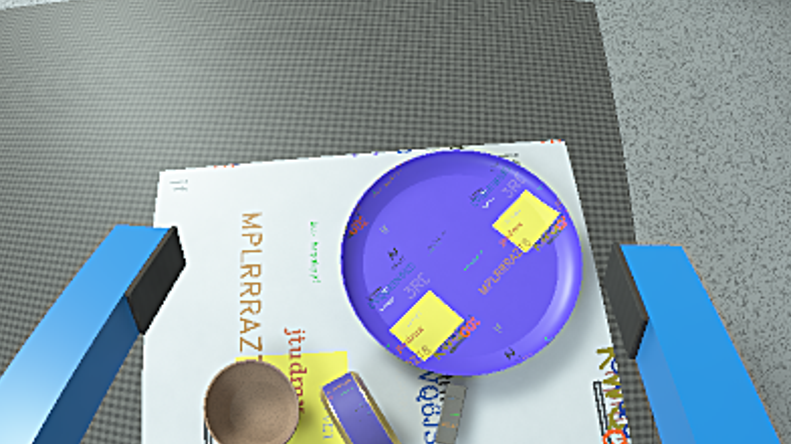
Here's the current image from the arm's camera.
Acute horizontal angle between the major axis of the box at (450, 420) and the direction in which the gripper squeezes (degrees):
80
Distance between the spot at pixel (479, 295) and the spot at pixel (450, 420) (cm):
11.9
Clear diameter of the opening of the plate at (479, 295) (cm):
22.2
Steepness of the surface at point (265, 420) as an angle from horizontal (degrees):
0
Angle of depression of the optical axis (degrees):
65
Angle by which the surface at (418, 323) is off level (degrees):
0
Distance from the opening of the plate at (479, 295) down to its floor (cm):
1.6
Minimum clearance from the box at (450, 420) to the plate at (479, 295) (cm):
0.7
